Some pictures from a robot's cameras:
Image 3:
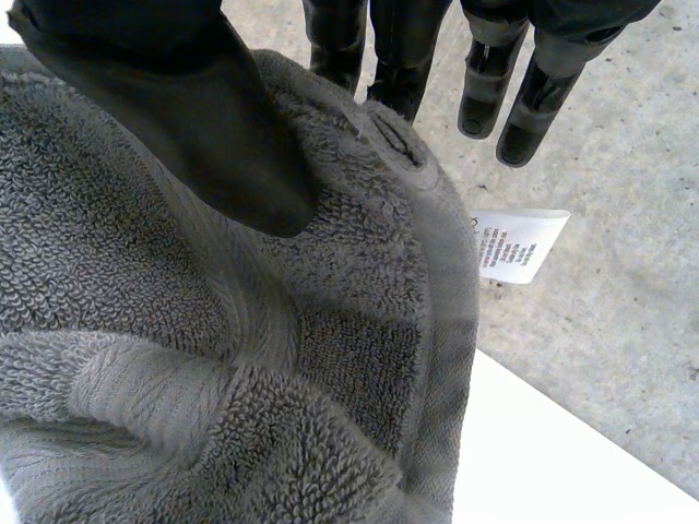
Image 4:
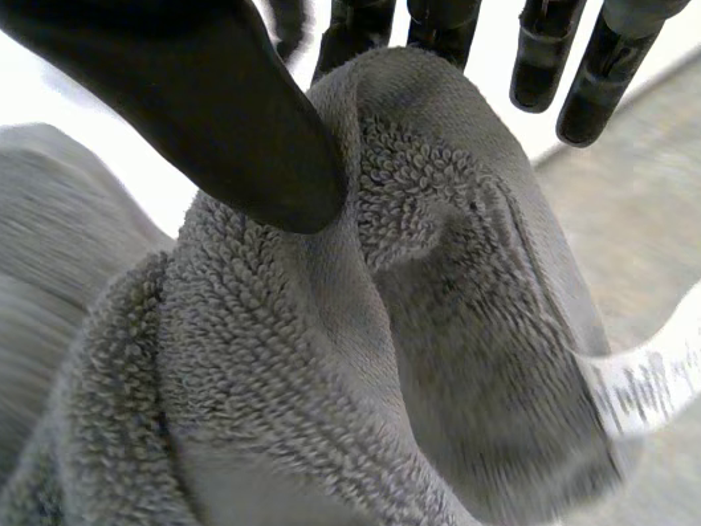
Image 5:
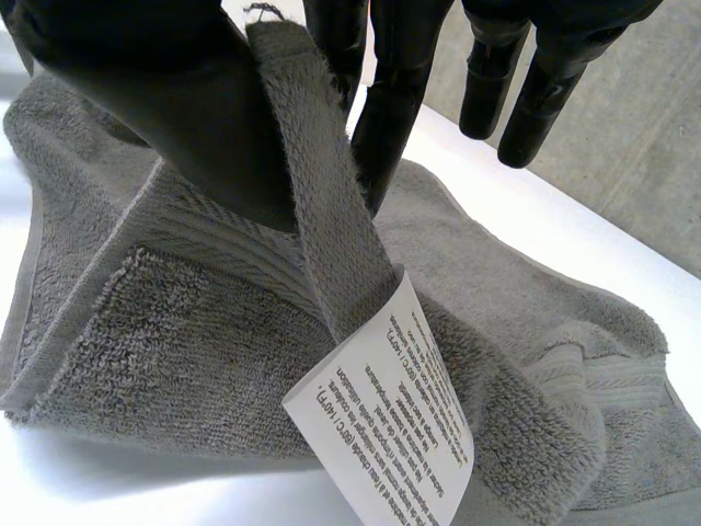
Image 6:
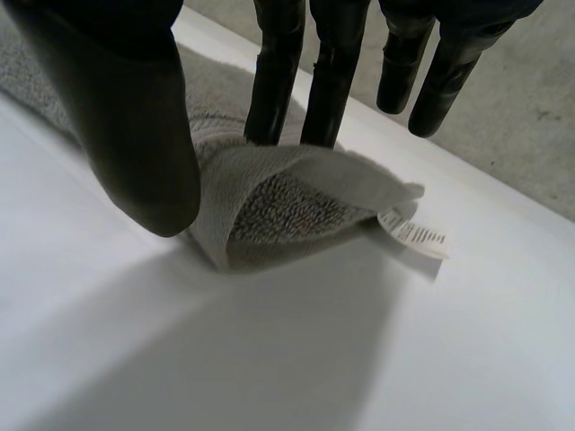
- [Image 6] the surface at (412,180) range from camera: 471 millimeters
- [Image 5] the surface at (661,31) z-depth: 579 millimeters
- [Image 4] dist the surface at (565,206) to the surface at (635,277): 163 millimeters
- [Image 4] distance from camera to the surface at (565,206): 754 millimeters
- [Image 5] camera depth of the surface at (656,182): 597 millimeters
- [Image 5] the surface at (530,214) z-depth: 609 millimeters
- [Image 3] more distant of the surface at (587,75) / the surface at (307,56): the surface at (307,56)
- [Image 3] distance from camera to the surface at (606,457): 408 millimeters
